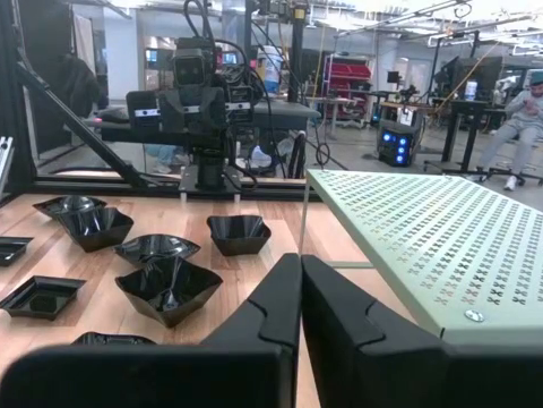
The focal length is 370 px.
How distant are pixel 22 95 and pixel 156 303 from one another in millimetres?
527

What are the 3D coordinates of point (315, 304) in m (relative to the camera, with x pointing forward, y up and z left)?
(0.084, -0.023, -0.010)

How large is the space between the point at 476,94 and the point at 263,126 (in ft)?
13.319

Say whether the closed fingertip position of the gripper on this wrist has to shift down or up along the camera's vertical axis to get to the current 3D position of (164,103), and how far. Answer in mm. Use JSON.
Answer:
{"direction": "up", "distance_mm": 163}

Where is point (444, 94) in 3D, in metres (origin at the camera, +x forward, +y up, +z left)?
(4.421, 1.312, -2.074)

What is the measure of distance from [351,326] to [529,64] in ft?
18.909

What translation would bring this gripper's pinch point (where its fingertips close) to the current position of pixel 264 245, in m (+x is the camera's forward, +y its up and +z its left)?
(0.424, -0.041, 0.019)

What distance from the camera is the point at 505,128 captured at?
422.1 centimetres

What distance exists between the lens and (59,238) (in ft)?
1.738

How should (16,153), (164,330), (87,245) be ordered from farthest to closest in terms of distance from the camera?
(16,153) > (87,245) > (164,330)

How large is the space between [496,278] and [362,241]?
3.54 inches

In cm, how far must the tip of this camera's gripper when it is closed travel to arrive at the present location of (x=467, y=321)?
12.3

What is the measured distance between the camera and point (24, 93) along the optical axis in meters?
0.665

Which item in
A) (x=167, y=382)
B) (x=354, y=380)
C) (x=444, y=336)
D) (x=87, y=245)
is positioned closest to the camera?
(x=167, y=382)

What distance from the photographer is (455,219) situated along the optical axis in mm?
334

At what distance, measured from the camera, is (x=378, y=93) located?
451.7cm

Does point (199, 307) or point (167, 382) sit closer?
point (167, 382)

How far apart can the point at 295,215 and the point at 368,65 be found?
424.0 cm

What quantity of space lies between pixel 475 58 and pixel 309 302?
5.055 metres

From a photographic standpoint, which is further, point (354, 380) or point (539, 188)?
point (539, 188)

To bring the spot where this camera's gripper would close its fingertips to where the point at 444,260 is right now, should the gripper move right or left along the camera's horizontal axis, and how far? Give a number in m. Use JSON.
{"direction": "right", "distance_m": 0.109}

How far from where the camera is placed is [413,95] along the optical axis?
14.835ft

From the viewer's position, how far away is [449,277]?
226 mm

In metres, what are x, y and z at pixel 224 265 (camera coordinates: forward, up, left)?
(0.494, -0.084, 0.064)

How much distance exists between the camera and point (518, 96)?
4.101 meters

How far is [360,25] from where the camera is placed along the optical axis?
14.008 feet
